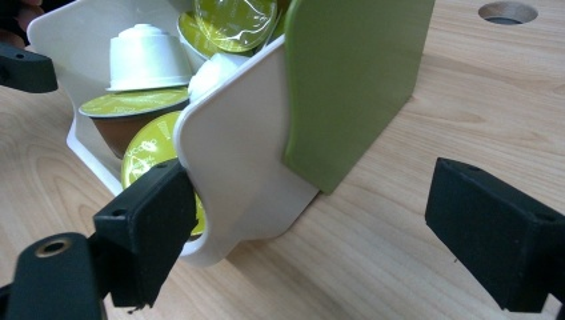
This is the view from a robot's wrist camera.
depth at the sleeve at (353,80): 14.4 cm
the spot at pixel (125,284) z distance from camera: 6.6 cm
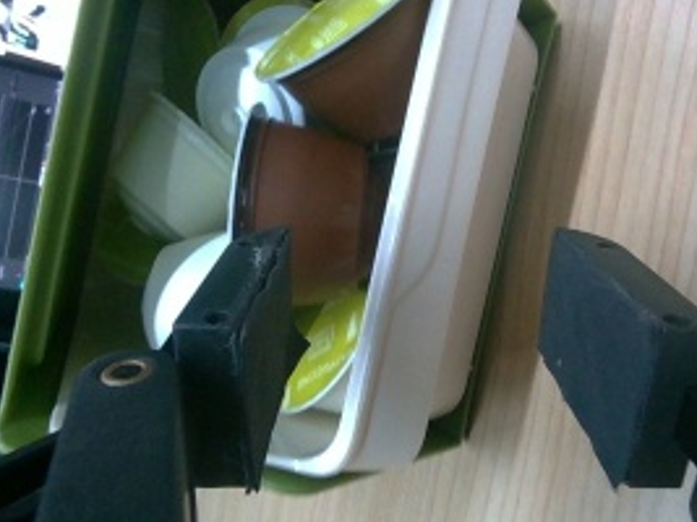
depth at the tray at (460,215): 12.9 cm
the spot at pixel (74,330) z distance from camera: 14.5 cm
